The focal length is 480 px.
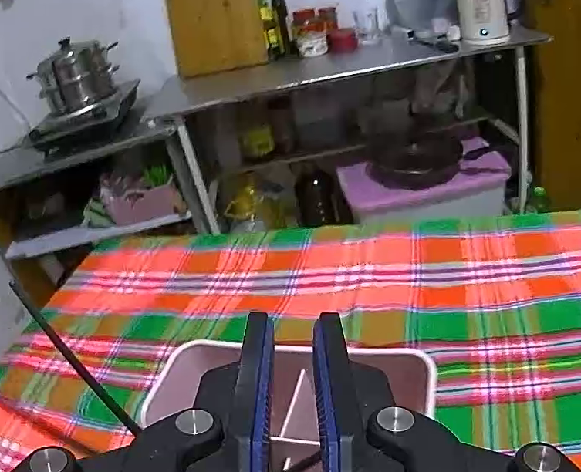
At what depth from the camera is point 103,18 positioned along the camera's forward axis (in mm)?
1473

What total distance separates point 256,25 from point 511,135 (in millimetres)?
917

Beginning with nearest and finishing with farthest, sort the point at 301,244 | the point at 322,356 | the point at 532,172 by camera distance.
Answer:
the point at 322,356 < the point at 301,244 < the point at 532,172

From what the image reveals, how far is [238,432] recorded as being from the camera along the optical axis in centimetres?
8.0

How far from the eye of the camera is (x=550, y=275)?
435mm

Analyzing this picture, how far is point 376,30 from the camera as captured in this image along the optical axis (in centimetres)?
152.3

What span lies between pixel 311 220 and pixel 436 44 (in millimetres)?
812

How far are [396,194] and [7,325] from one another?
1.353 meters

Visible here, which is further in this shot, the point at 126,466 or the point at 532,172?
the point at 532,172

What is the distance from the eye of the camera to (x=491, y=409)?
0.328m

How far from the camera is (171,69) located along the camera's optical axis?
1598mm

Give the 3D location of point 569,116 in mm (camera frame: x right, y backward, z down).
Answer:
(954, -1387, -394)

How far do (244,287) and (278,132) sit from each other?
1.135 metres

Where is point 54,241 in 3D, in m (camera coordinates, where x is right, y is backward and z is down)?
(-0.760, -1.401, 0.024)

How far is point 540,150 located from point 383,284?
1262mm

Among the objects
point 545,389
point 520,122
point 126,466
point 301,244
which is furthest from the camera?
point 520,122

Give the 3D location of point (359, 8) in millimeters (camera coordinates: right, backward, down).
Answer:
(244, -1511, -792)

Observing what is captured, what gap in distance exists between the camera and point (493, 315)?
407 millimetres

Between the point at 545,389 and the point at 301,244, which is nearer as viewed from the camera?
the point at 545,389

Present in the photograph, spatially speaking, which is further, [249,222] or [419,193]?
[249,222]

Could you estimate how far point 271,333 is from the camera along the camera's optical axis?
0.114 metres

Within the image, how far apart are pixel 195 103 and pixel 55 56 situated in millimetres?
481

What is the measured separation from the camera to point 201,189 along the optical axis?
1.353 meters
